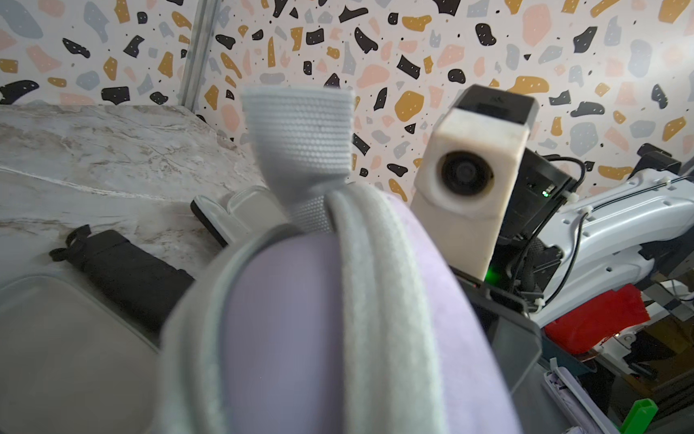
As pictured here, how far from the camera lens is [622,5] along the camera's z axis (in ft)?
1.573

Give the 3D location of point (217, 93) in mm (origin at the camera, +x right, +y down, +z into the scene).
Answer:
(-327, -290, 715)

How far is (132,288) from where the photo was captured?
0.917 ft

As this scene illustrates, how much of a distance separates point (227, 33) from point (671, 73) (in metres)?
0.892

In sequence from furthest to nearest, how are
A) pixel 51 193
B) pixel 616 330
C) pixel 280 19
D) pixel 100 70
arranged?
pixel 616 330 > pixel 280 19 > pixel 100 70 > pixel 51 193

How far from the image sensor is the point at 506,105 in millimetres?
106

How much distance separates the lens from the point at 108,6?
0.493m

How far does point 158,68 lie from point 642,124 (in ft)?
3.278

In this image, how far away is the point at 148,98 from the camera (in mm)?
643

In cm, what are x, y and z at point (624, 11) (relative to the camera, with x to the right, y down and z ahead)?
(48.5, -33.5, 48.2)

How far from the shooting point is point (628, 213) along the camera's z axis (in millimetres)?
269

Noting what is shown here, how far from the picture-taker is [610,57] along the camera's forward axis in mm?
503

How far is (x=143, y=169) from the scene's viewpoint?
45.9 cm

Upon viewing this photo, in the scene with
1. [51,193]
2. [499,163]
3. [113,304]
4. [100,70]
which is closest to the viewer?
[499,163]

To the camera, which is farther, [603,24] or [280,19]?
[280,19]

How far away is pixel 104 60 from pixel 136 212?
0.332m

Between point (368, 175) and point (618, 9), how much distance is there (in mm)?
529

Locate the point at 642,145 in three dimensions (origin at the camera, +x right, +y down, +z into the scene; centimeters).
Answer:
(58.1, -13.0, 52.6)

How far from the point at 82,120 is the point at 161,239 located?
0.270 meters

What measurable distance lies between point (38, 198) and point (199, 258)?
18.3cm

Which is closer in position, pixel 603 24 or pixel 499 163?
pixel 499 163

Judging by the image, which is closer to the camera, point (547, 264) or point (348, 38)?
point (547, 264)

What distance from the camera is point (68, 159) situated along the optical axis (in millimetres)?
396
